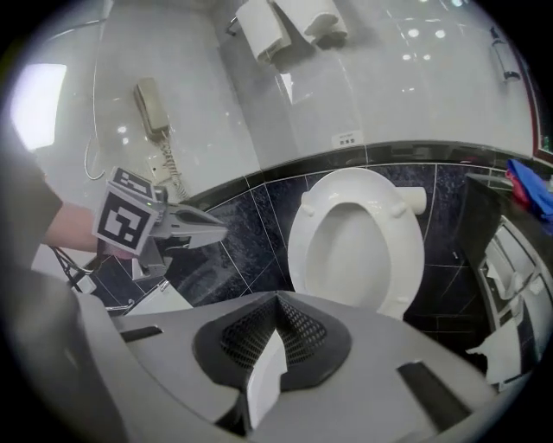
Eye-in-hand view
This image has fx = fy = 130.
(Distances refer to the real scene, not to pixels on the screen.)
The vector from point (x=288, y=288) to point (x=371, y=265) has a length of 76.3 cm.
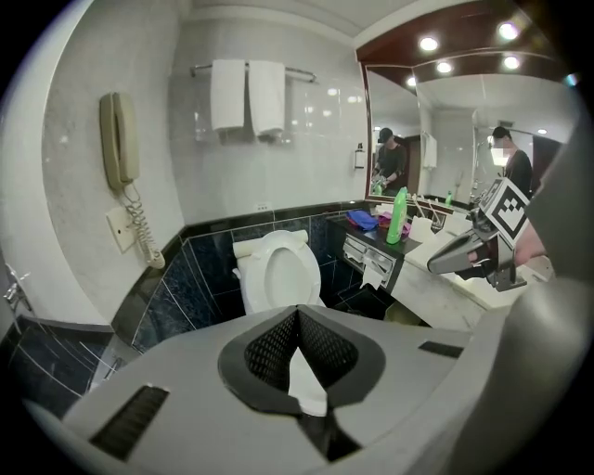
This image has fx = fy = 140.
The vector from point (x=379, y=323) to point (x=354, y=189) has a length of 101.1 cm.
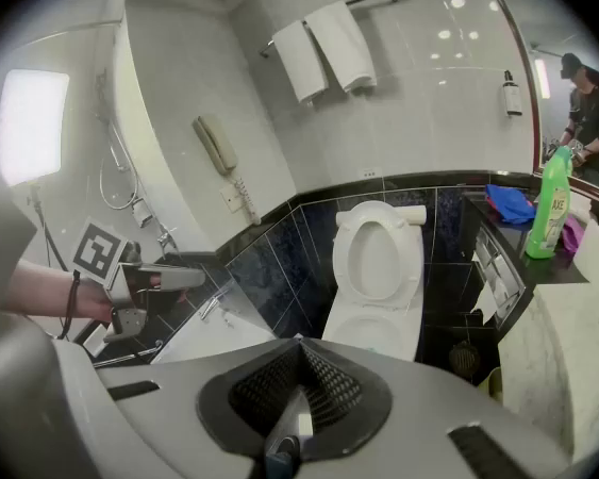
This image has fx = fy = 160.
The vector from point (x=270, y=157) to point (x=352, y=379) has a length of 85.1 cm.
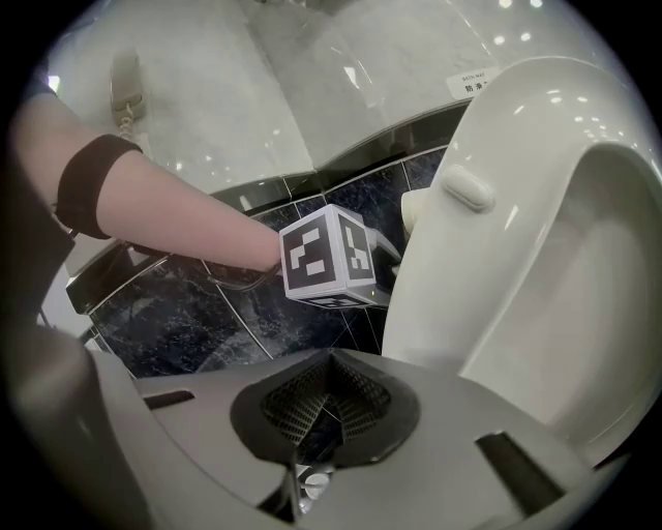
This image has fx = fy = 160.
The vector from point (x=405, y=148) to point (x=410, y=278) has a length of 27.7 cm.
